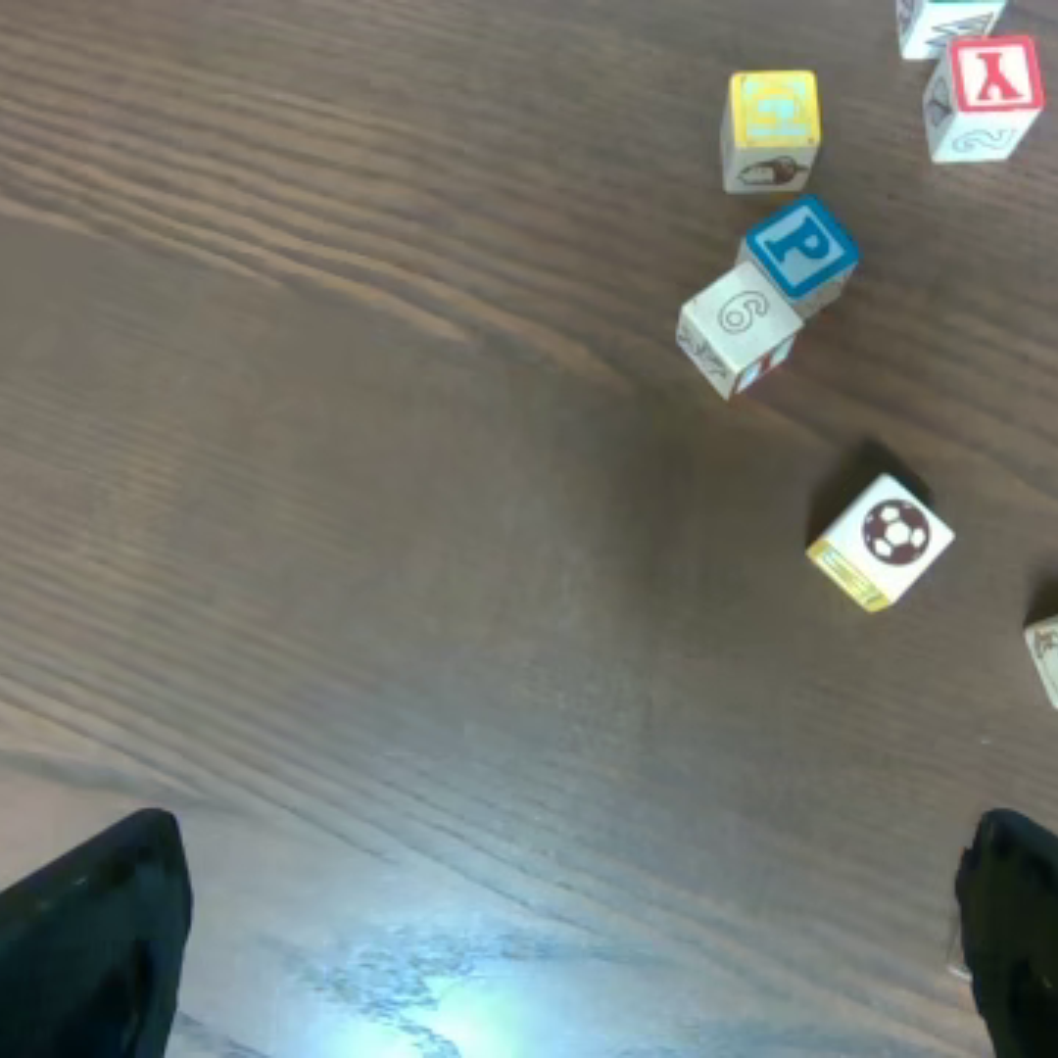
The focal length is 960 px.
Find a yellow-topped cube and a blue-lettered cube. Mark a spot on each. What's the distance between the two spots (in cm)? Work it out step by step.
Yellow-topped cube: pixel (771, 121), depth ≈ 33.5 cm
Blue-lettered cube: pixel (797, 245), depth ≈ 32.5 cm
Offset across the image ≈ 4.7 cm
Depth offset = 33.5 - 32.5 = 1.0 cm
Straight-line distance = √(offset across the image² + depth offset²) = √(4.7² + 1.0²) = 4.8 cm
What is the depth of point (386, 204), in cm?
36.8
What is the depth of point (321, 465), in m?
0.347
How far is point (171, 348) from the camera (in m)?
0.359
